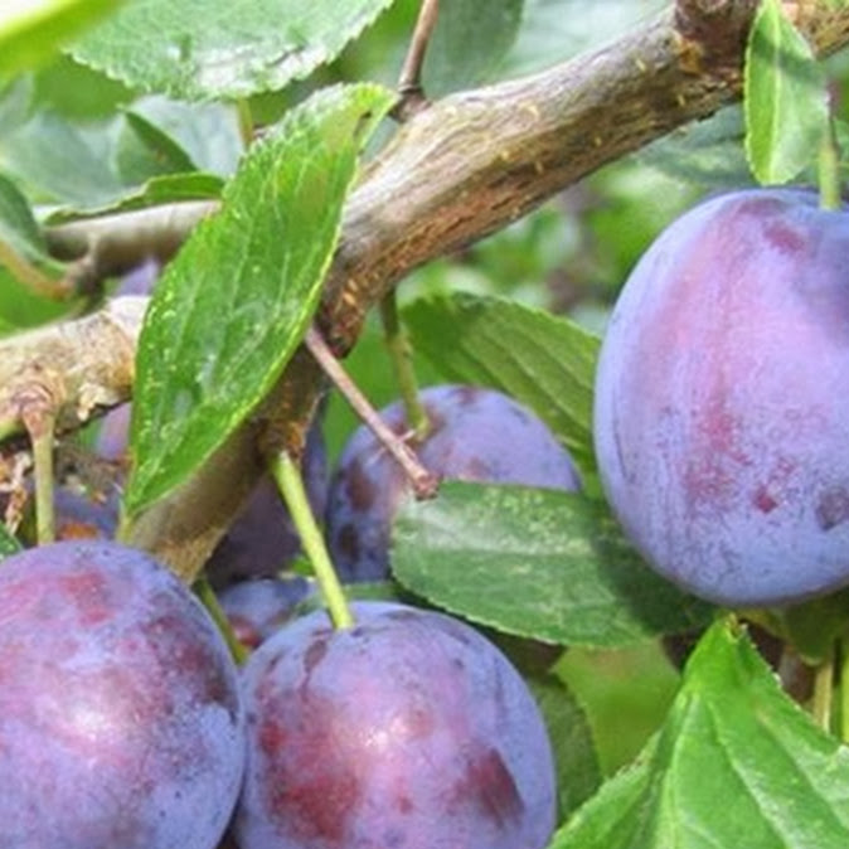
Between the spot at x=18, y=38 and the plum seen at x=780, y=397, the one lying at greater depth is the plum seen at x=780, y=397.
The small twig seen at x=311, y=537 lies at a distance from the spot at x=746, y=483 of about 55mm.
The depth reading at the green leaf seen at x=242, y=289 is 337mm.
